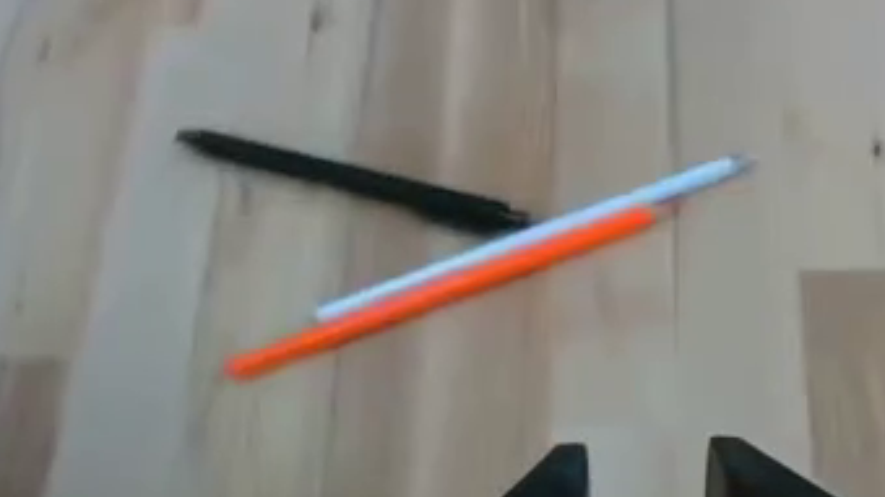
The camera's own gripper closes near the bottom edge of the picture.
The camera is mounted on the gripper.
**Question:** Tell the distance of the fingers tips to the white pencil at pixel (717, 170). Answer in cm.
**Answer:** 22.5cm

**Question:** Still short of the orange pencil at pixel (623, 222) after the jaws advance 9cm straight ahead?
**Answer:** yes

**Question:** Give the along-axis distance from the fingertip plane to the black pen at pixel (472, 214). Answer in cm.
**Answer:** 21.3cm

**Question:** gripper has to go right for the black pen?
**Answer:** no

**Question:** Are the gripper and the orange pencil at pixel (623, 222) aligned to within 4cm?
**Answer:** yes

